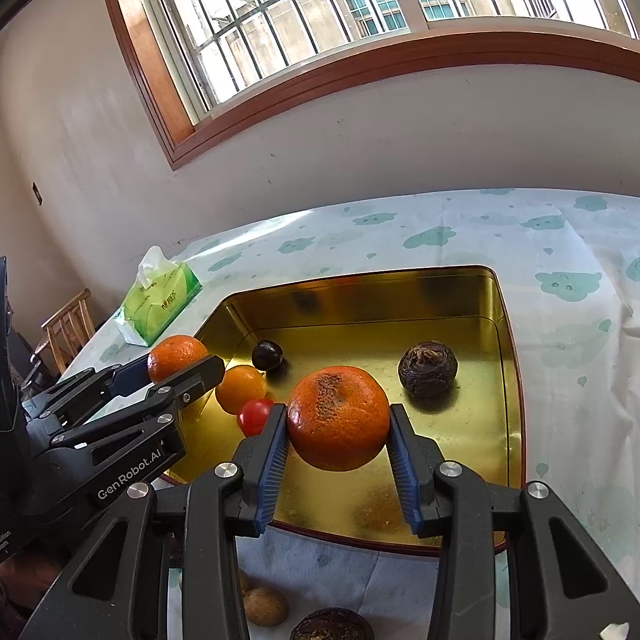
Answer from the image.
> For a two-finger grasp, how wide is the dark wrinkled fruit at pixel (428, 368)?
3.8 cm
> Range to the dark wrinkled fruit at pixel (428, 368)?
17.5 cm
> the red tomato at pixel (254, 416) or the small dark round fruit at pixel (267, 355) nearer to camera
The red tomato
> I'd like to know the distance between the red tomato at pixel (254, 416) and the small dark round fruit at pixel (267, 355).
6.6 cm
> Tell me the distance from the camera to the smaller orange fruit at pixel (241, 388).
20.8 cm
